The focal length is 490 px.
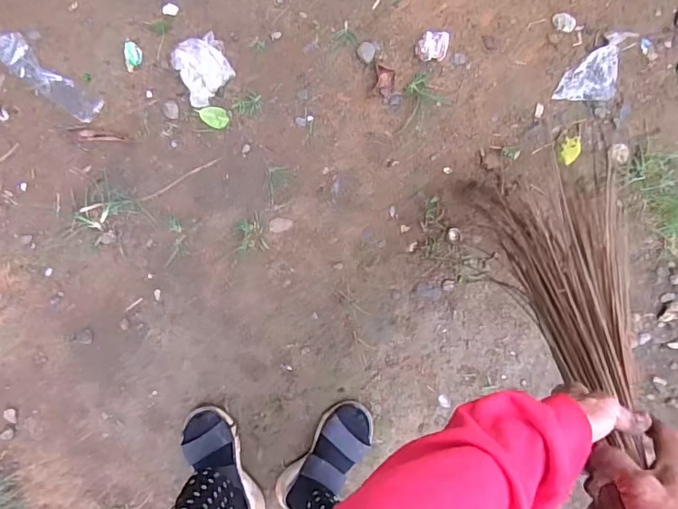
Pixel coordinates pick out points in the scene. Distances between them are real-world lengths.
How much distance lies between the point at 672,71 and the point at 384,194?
581mm

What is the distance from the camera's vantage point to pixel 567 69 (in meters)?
0.910

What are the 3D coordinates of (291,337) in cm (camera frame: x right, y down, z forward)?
(-8.9, 15.7, 92.9)

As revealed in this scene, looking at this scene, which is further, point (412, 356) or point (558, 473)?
point (412, 356)

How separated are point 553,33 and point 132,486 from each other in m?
1.153

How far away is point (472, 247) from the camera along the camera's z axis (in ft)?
3.037

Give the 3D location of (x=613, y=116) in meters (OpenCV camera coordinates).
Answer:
(0.510, -0.255, 0.915)

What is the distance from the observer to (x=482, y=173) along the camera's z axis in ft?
3.030

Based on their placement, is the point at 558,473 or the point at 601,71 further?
the point at 601,71

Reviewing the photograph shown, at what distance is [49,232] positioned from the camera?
0.926m

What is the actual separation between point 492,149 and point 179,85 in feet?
1.965

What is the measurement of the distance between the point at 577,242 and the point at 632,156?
0.597 ft

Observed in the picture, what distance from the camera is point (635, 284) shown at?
36.70 inches

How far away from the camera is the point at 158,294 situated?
3.071 ft

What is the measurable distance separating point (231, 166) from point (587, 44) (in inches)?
27.38

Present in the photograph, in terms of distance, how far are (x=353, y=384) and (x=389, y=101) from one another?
532mm

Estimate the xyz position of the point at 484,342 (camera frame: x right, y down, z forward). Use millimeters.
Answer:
(278, 169, 943)

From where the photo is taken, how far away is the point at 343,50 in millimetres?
919

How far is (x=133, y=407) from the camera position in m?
0.931

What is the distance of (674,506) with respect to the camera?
0.317 m
